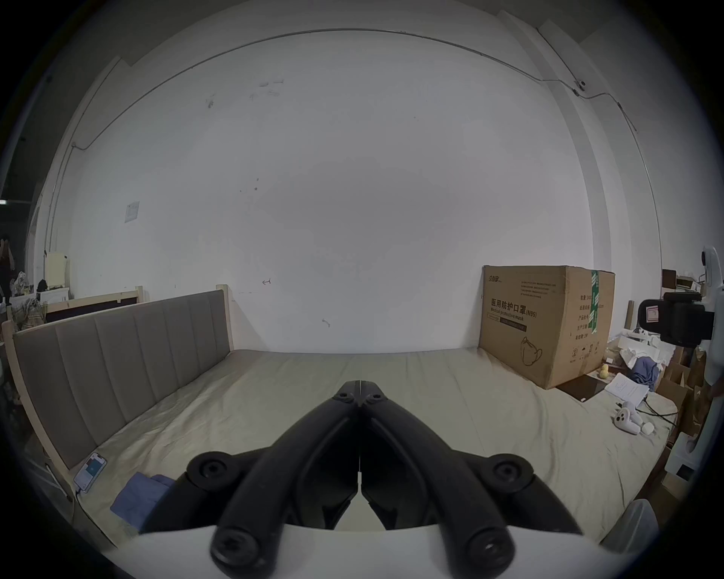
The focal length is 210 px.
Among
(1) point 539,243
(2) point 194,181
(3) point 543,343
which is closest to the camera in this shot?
(3) point 543,343

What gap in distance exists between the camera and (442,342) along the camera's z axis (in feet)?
3.919

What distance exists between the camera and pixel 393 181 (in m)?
1.097

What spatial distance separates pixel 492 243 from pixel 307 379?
1266 mm

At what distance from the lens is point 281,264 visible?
1.114 meters

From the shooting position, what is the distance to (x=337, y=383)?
31.77 inches

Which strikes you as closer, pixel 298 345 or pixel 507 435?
pixel 507 435

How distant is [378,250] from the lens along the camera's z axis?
1.132 metres

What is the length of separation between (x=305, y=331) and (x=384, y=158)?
1.088m

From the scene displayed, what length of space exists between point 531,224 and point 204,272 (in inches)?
85.20

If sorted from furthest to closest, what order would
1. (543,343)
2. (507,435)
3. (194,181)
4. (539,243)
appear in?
(539,243), (194,181), (543,343), (507,435)

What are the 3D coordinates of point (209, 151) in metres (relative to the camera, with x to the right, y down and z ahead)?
(-1.037, -0.945, 1.010)

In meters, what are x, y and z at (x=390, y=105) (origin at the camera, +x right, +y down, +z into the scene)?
(0.179, -1.199, 1.041)

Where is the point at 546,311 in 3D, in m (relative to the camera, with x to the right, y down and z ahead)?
(0.746, 0.087, 0.658)

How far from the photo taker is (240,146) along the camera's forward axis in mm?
1027

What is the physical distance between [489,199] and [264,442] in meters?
1.589

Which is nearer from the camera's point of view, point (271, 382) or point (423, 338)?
point (271, 382)

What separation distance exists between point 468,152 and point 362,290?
3.656 feet

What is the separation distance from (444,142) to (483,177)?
0.332 metres

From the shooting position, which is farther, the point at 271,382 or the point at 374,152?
the point at 374,152

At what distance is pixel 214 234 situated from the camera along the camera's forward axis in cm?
107.3

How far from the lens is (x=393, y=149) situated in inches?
42.35

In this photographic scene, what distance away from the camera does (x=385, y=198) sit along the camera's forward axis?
110.6 centimetres
